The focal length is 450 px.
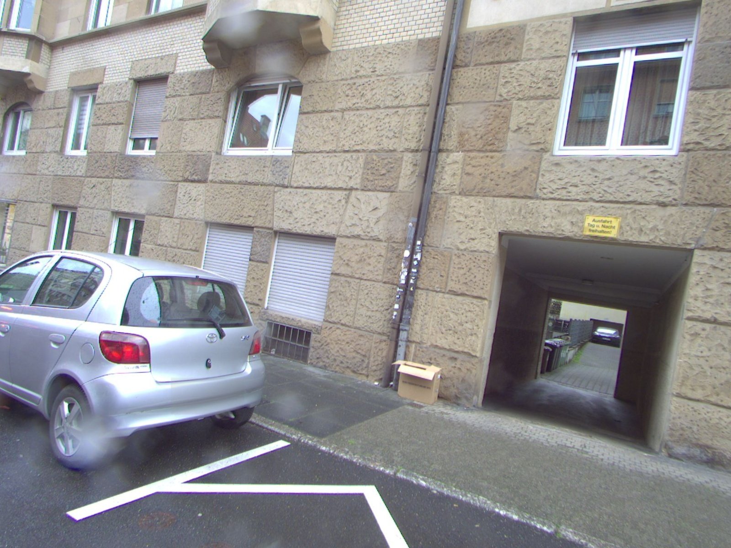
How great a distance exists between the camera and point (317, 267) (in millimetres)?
7842

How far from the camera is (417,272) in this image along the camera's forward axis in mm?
6646

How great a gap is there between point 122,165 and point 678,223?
438 inches

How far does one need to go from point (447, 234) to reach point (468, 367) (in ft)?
6.08

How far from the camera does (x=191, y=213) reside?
9447mm

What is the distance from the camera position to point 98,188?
11.3 metres

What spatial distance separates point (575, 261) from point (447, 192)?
9.25 ft

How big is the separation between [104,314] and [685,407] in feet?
19.1

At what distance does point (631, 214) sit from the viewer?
17.9ft

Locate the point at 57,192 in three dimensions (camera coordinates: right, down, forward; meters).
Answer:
(-8.46, -2.15, 12.33)

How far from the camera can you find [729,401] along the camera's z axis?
15.9 feet

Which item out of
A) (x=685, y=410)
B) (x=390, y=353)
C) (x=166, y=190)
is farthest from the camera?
(x=166, y=190)

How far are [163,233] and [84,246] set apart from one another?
316 cm

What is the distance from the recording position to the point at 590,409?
10.1 meters

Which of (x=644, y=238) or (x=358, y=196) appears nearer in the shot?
(x=644, y=238)

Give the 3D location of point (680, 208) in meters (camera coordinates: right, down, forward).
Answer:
(3.62, -0.72, 5.24)

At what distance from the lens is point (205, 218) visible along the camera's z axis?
30.4ft

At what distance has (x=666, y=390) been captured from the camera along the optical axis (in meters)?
5.93

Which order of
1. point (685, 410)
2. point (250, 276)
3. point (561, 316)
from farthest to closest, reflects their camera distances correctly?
point (561, 316), point (250, 276), point (685, 410)

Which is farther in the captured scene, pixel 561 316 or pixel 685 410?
pixel 561 316

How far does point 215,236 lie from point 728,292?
829cm

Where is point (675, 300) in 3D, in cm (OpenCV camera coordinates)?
(450, 37, 658)

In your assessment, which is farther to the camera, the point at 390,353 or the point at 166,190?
the point at 166,190
